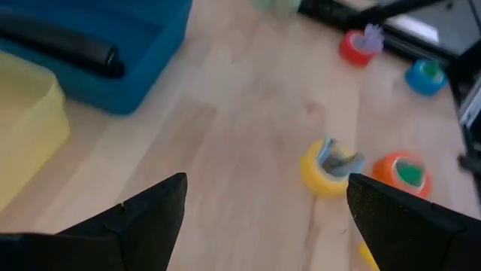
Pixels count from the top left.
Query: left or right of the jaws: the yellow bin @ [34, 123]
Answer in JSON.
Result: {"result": "left"}
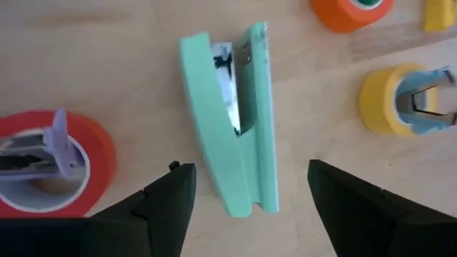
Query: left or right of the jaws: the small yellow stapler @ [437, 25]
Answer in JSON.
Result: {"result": "right"}
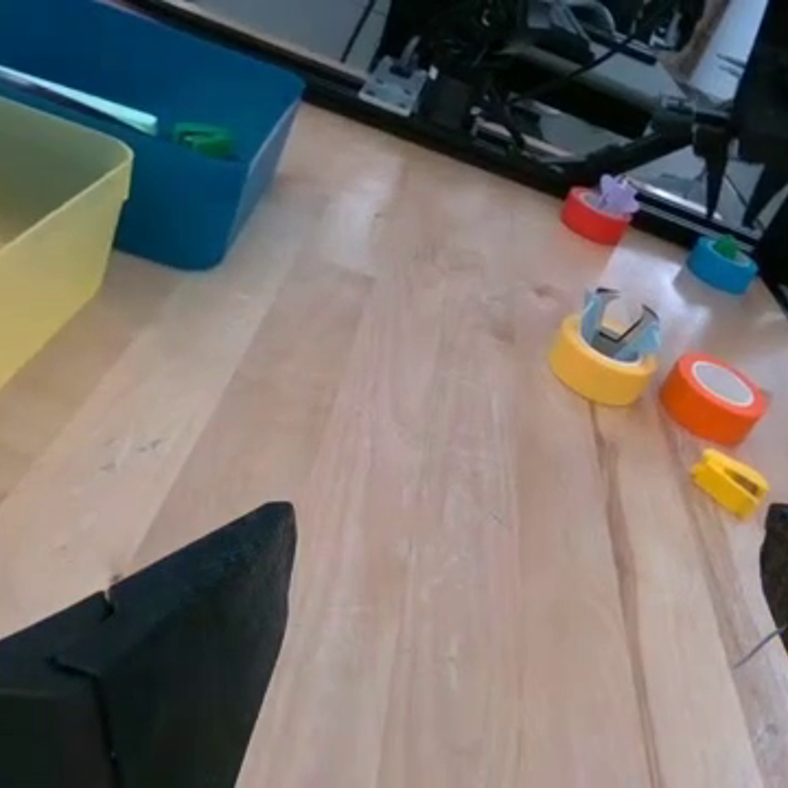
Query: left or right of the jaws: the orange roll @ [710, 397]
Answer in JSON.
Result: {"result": "right"}
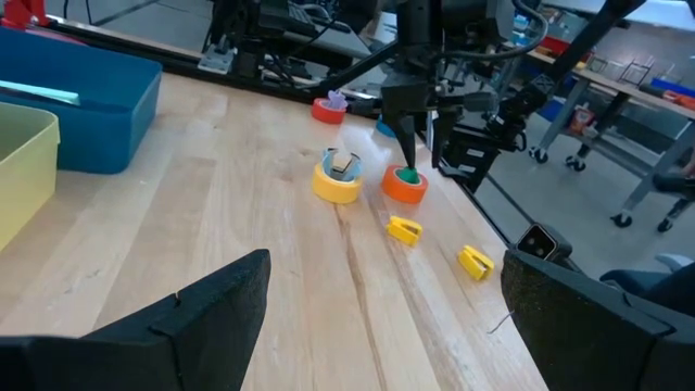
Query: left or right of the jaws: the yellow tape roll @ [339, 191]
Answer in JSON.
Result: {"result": "left"}
